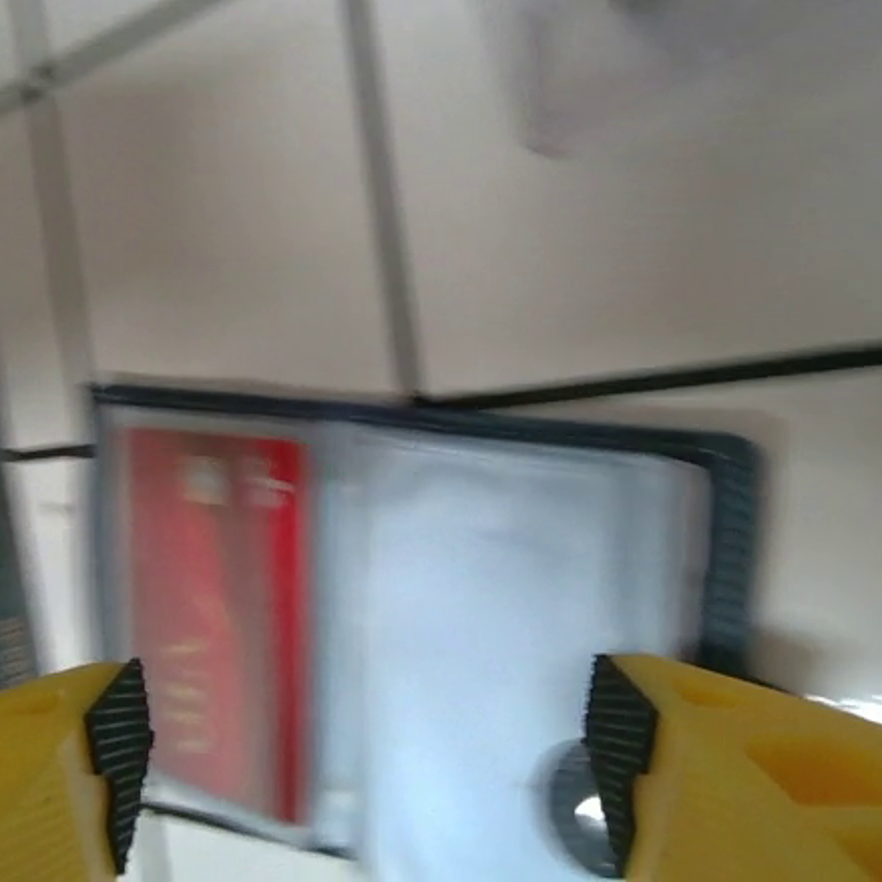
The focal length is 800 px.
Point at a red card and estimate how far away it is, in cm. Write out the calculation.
Pixel: (217, 499)
Opposite edges: (215, 434), (215, 794)
Span in the image = 794 - 434 = 360 px
Real span ≈ 9.0 cm
Distance = focal length * real span / span in the image = 800 * 9.0 / 360 = 20.0 cm
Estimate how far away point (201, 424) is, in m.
0.19
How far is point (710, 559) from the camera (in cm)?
13.4
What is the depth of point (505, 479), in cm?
15.2
